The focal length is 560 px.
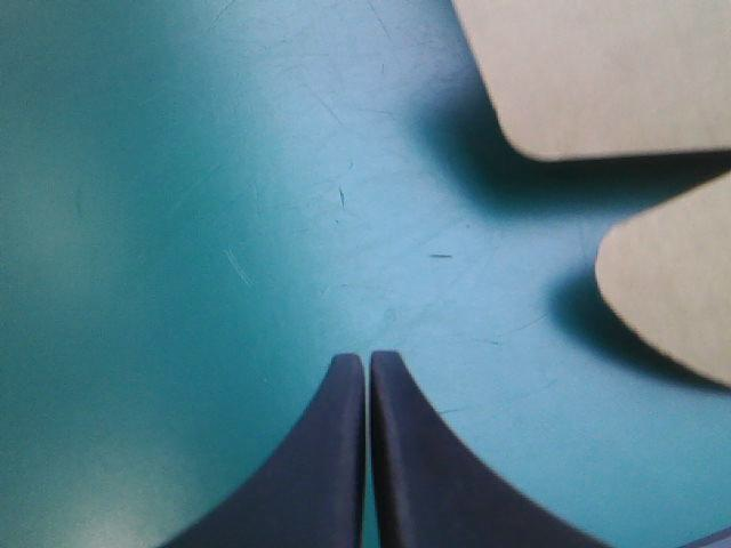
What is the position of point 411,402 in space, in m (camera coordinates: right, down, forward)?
(0.008, 0.026, 0.093)

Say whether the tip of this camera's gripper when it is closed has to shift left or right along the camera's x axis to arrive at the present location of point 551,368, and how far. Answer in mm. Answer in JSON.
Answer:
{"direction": "right", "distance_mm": 72}

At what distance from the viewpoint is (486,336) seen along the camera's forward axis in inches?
8.84

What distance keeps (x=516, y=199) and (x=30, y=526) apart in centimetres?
22.6

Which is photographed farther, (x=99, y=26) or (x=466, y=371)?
(x=99, y=26)

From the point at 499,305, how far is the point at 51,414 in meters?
0.180

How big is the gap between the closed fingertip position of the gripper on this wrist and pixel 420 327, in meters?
0.109

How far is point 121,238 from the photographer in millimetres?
243

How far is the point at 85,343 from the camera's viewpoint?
0.228 metres

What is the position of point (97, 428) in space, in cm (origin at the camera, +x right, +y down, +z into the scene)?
(-10.0, 7.0, 21.7)

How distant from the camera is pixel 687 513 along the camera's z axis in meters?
0.203

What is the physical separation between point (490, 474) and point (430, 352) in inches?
5.92

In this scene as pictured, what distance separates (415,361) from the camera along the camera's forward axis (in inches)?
8.74

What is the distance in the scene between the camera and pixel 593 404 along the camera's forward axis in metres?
0.215

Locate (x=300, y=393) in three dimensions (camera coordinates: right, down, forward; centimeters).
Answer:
(-2.3, 5.7, 21.9)

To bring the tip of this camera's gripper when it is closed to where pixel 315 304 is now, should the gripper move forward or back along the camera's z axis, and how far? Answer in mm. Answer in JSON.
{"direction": "forward", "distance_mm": 111}

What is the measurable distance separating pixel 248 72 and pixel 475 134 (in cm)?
11.1

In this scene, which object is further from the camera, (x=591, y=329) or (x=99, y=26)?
(x=99, y=26)

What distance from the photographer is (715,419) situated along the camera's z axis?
0.212 m

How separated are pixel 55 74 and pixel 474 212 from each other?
20.8 centimetres

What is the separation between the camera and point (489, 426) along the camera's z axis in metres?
0.214

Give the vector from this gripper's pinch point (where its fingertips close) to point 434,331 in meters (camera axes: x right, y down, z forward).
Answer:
(0.028, 0.003, 0.106)

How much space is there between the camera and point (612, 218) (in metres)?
0.238

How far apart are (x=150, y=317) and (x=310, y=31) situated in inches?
6.03
